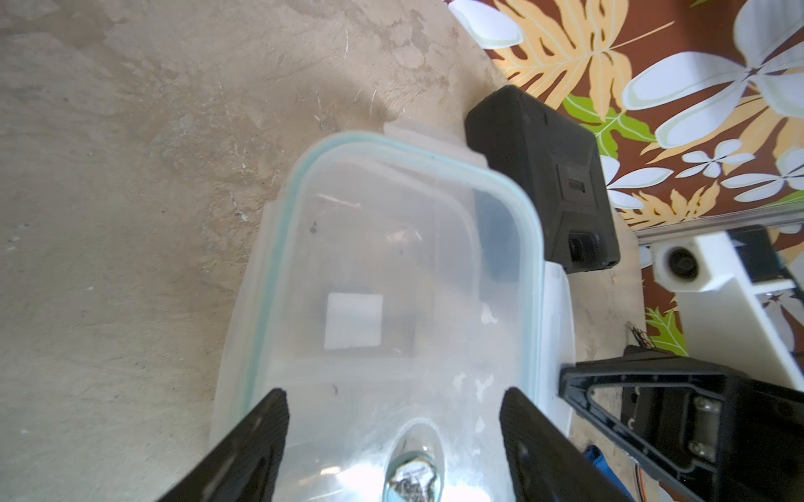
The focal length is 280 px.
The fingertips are 11 centimetres off the work surface.
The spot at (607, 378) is 13 centimetres above the work surface.
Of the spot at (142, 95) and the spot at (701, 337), the spot at (142, 95) is lower.
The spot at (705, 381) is 16 centimetres above the work surface.
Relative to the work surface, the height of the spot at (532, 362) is 10 centimetres.
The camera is 19 centimetres above the work surface.
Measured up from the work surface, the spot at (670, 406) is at 15 centimetres.
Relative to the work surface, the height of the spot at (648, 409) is 14 centimetres.
